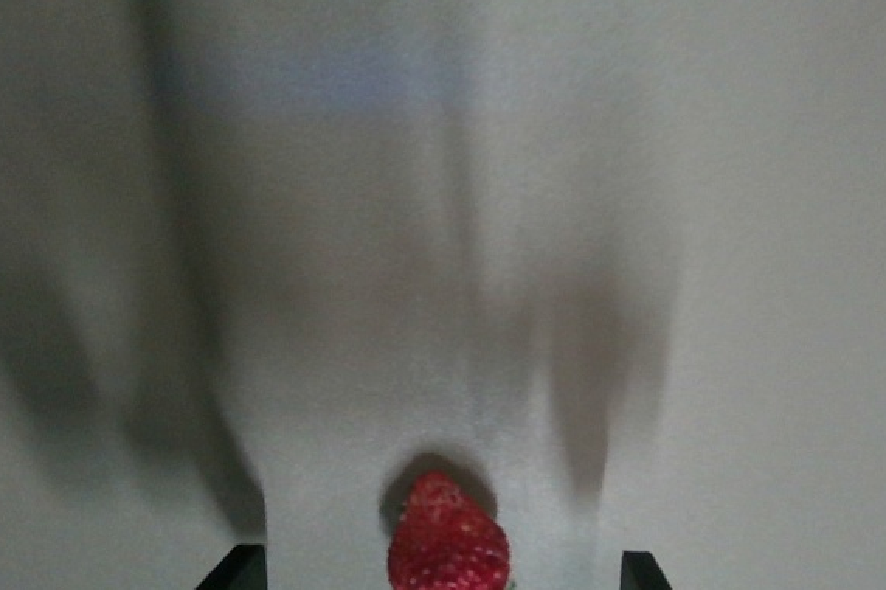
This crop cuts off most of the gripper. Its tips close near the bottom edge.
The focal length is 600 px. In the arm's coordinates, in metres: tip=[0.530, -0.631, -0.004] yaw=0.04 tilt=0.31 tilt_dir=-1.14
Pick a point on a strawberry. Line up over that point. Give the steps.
Strawberry: at (449, 553)
Going straight down, the gripper lands at: (444, 578)
Gap right in the image ~ 0.001 m
Gap up in the image ~ 0.027 m
Image right, in the arm's axes = (cos(yaw), sin(yaw)) = (cos(0.04), sin(0.04)) = (0.999, 0.040)
Image up, in the arm's axes = (-sin(yaw), cos(yaw)) = (-0.040, 0.999)
Move = gap right * image right + gap up * image up = 0.001 * (0.999, 0.040) + 0.027 * (-0.040, 0.999) = (0.000, 0.027) m
Goal = tip + move = (0.530, -0.631) + (0.000, 0.027) = (0.530, -0.604) m
Distance to move = sqrt(0.000**2 + 0.027**2) = 0.027 m
Lined up to begin with (within 0.02 m)? 0.027 >= 0.02, so no
